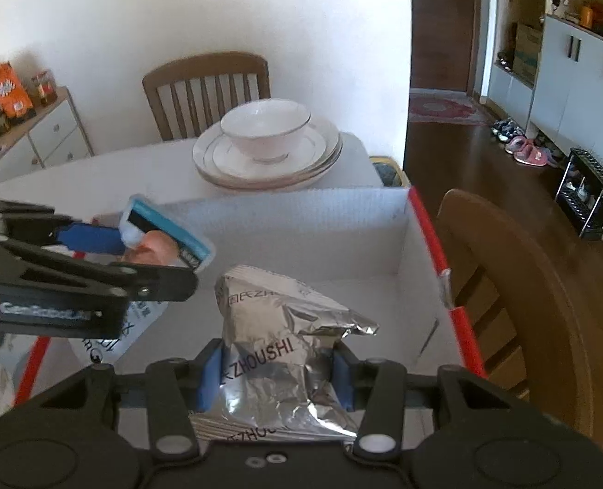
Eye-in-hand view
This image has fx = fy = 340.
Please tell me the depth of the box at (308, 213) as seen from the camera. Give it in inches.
about 10.8 inches

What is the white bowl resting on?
The white bowl is resting on a stack of plates on the table.

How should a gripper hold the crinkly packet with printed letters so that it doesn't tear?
Squeeze gently, avoid sharp edges

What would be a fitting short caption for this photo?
Robot grippers at work in a dining area

